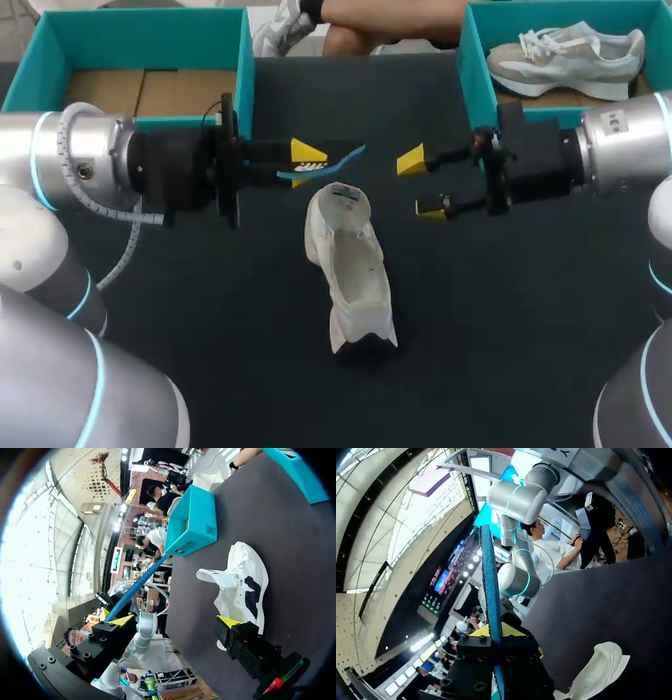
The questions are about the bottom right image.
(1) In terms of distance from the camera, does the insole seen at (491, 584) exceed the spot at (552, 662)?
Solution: nope
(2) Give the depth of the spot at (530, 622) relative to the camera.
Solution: The distance between the lens and the spot at (530, 622) is 0.86 metres.
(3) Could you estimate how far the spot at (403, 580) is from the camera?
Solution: From where the picture was taken, the spot at (403, 580) is about 4.68 metres away.
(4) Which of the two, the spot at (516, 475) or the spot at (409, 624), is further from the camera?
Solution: Of the spot at (516, 475) and the spot at (409, 624), the more remote from the camera is the spot at (409, 624).
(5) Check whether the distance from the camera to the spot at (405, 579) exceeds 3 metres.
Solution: yep
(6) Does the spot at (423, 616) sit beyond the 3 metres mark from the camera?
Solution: yep
